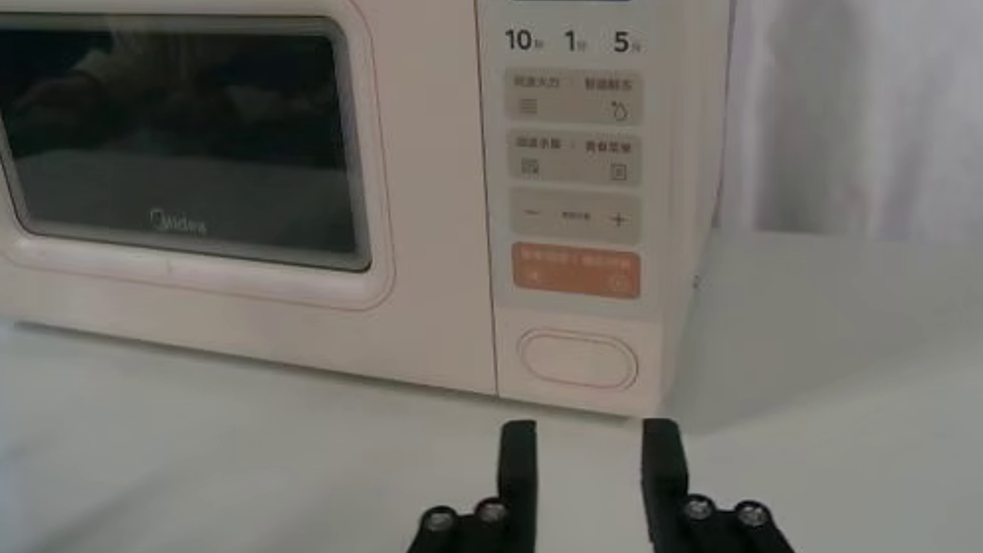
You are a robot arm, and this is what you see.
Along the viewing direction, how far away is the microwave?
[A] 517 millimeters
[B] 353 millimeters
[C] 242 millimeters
B
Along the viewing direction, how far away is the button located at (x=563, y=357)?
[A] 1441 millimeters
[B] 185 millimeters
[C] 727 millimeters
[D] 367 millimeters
D
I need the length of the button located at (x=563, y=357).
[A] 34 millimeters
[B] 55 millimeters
B
